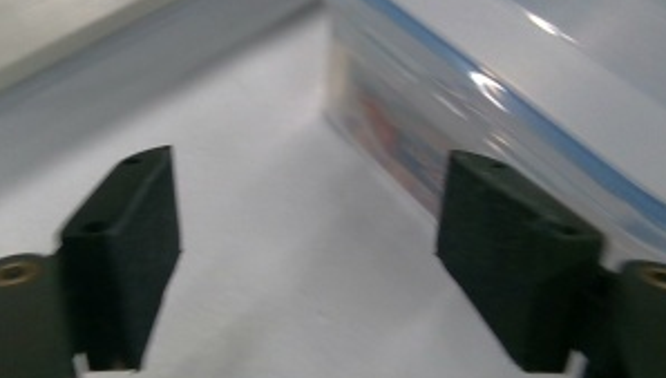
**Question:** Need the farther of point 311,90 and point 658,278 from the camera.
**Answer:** point 311,90

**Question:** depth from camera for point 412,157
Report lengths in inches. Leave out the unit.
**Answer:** 6.4

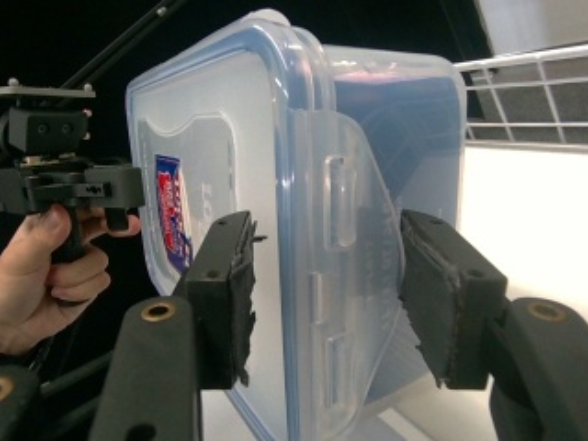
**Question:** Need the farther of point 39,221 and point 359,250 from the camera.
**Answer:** point 39,221

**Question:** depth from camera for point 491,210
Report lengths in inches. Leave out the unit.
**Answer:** 17.4

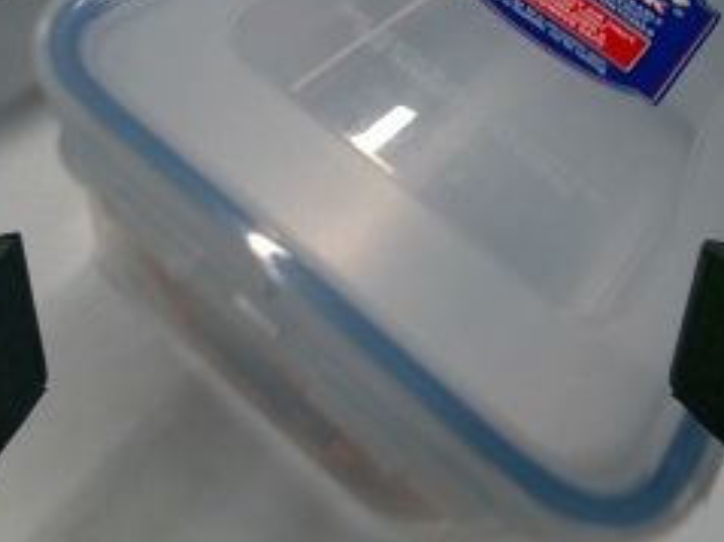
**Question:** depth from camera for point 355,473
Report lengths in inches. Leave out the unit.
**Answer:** 6.0

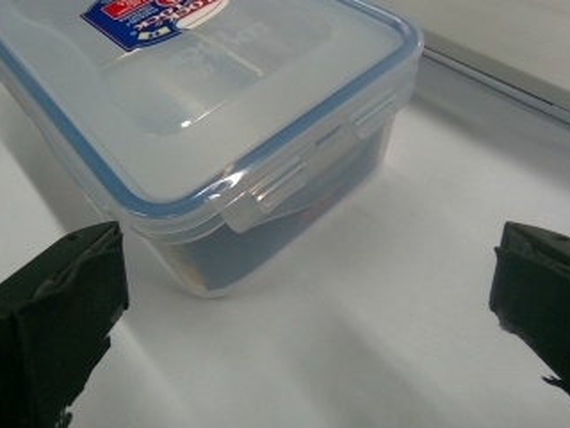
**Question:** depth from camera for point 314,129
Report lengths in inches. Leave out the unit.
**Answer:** 4.5

